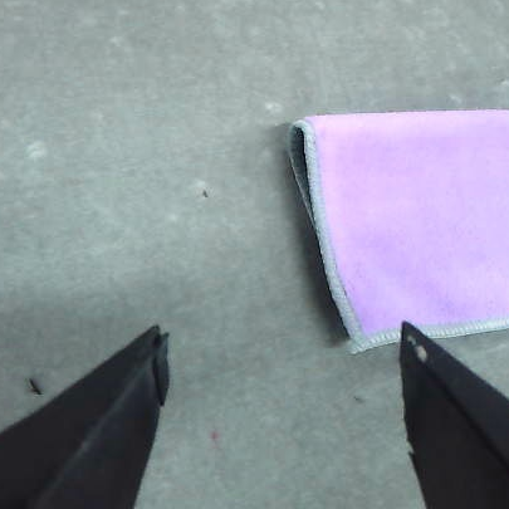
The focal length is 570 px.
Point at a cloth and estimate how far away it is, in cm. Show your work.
Location: (461, 223)
Edge pixels: (461, 111), (495, 328)
Size in the image = sqrt((495 - 461)^2 + (328 - 111)^2) = 220 px
Actual size ≈ 12.7 cm
Depth = focal length * actual size / size in the image = 570 * 12.7 / 220 = 32.9 cm
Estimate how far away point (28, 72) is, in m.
0.290
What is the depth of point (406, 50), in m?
0.379
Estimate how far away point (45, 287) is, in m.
0.248
